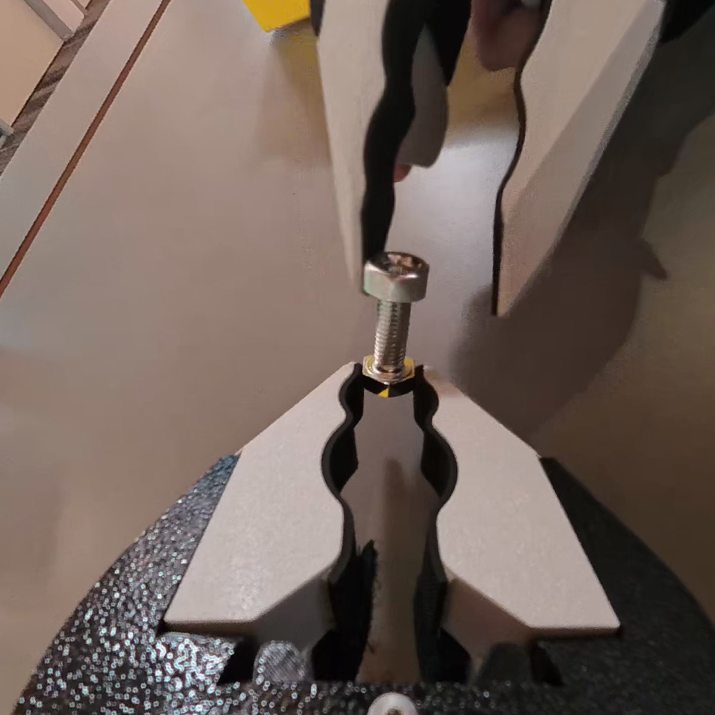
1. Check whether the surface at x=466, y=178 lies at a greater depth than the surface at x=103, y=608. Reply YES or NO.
YES.
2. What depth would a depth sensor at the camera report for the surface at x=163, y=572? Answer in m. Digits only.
0.069
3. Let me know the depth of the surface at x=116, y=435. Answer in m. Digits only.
0.240
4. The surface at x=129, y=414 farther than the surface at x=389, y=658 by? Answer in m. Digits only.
0.120
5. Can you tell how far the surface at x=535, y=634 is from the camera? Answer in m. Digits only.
0.056
